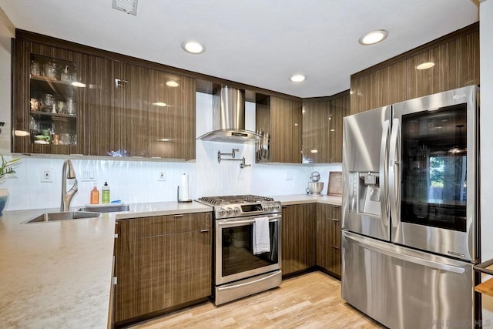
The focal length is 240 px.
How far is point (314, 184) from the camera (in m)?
3.398
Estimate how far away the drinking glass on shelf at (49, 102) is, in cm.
192.5
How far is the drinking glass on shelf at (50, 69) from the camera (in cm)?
192.2
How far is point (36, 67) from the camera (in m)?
1.867
